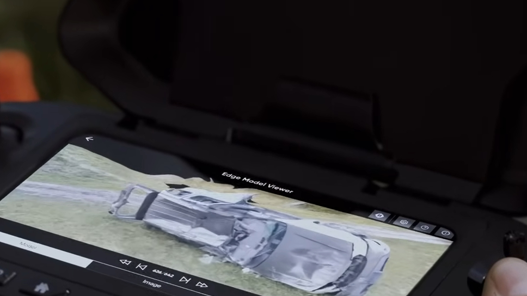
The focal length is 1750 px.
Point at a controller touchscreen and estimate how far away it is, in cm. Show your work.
Position in the image: (219, 237)
Edge pixels: (1, 199), (420, 279)
Apparent size = √((420 - 1)² + (279 - 199)²) = 427 px
True size ≈ 14.4 cm
Depth = focal length · true size / apparent size = 1750 · 14.4 / 427 = 59.0 cm
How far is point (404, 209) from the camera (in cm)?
60.3
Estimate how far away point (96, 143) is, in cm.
64.2
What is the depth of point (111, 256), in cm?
59.0
